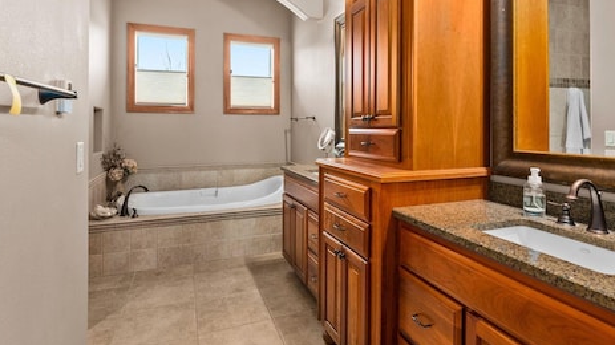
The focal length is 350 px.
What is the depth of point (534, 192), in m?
1.37
